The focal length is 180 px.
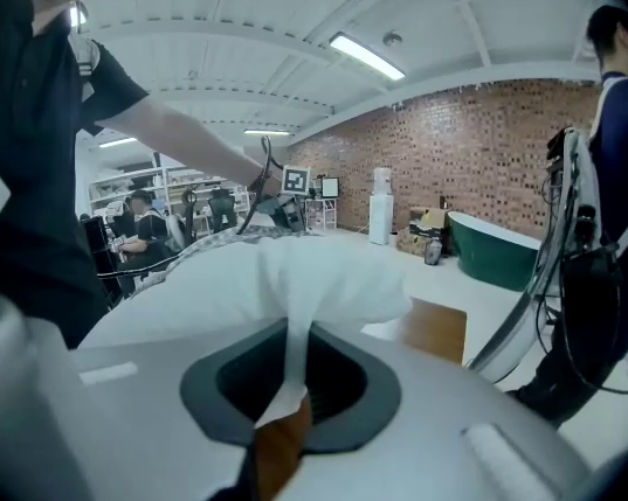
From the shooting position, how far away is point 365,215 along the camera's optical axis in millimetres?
3506

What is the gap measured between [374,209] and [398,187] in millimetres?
589

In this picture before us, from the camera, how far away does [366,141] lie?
299.8cm

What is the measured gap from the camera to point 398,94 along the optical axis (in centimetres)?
217.2

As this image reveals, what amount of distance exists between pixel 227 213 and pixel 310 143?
292.9 cm

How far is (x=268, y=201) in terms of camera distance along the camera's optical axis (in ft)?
1.29

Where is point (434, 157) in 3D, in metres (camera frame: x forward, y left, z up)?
(2.168, -1.836, 1.337)

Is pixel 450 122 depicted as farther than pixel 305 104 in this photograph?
No

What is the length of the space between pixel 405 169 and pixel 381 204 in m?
0.74

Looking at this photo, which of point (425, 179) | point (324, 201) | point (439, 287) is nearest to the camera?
point (439, 287)

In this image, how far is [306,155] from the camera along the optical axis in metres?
4.46

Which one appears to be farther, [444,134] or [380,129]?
[380,129]

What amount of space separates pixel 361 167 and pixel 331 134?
4.049 ft

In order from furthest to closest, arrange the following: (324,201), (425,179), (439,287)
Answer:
(324,201), (425,179), (439,287)

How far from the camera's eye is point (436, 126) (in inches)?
77.52

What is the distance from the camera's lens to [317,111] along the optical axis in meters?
3.24

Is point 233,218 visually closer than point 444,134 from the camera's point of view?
No

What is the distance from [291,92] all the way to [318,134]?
4.746 feet

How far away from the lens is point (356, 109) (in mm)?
2896

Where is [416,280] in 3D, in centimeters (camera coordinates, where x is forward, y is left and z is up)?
(191.4, -118.0, -36.8)

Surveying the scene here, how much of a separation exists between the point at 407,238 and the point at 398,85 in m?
2.62

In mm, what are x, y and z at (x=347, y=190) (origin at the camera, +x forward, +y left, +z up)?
(3709, -756, 1293)

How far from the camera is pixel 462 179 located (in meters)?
1.97
